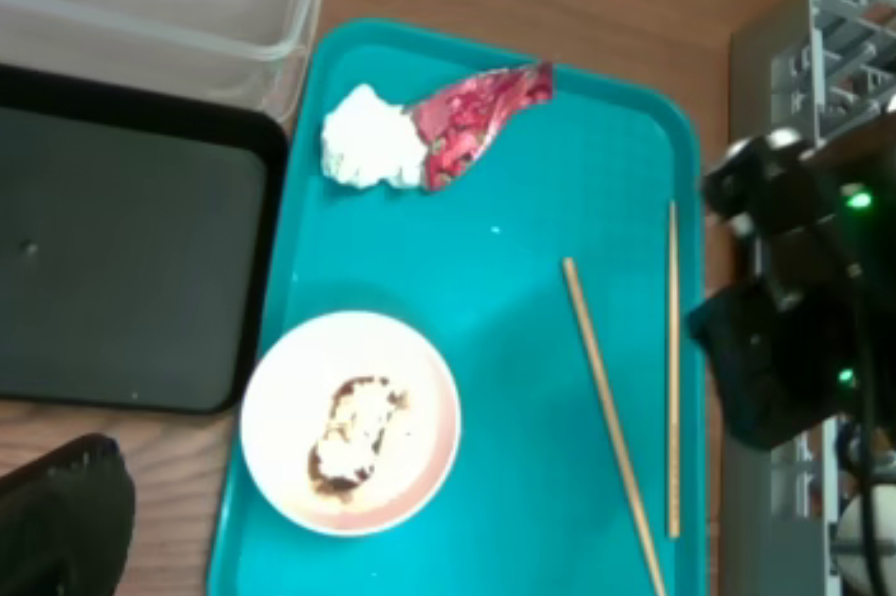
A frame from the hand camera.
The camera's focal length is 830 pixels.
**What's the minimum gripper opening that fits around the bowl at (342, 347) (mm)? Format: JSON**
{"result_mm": 123}

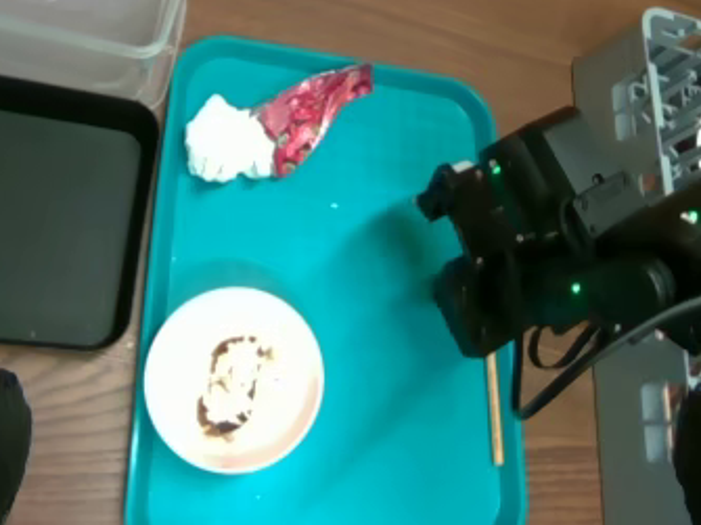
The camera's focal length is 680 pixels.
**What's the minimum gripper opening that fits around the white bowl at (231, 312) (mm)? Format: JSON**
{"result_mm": 120}

